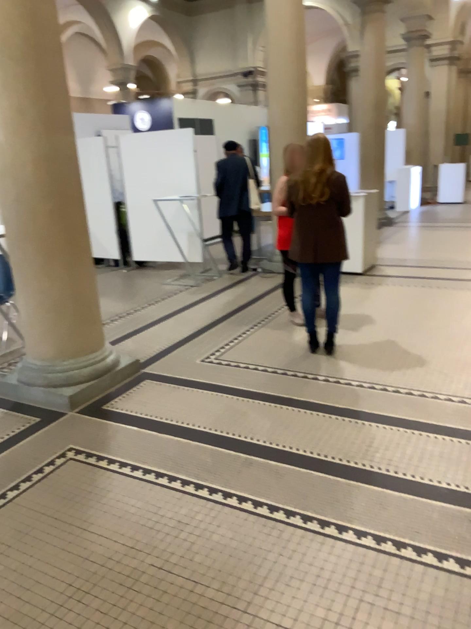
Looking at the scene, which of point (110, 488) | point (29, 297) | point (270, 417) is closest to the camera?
point (110, 488)

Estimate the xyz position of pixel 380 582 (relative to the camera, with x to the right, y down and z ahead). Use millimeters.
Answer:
(532, 997, 1950)

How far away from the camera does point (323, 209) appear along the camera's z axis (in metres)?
3.81

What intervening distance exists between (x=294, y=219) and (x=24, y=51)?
2064 millimetres

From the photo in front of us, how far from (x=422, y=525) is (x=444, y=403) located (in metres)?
1.22

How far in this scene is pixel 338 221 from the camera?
3873 millimetres

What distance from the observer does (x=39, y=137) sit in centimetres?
320

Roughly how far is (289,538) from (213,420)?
3.69ft

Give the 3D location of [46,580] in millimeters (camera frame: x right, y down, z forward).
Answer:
(-743, 1044, 2062)

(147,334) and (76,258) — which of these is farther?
(147,334)

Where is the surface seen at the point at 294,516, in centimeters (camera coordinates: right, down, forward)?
(26, 90, 234)

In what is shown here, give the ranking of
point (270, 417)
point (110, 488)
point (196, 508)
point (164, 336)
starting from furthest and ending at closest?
point (164, 336), point (270, 417), point (110, 488), point (196, 508)

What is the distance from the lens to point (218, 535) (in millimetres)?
2248

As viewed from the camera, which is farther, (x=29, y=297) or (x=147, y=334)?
(x=147, y=334)

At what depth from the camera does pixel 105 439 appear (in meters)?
3.07

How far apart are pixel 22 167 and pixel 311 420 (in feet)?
7.68

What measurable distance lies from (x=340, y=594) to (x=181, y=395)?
1906mm

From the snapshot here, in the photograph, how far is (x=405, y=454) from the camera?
2.75 metres

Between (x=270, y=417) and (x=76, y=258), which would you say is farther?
(x=76, y=258)

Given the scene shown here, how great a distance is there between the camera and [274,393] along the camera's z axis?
3568mm

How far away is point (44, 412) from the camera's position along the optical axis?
11.3 ft

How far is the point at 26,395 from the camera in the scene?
3.60 metres

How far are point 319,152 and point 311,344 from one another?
1490mm
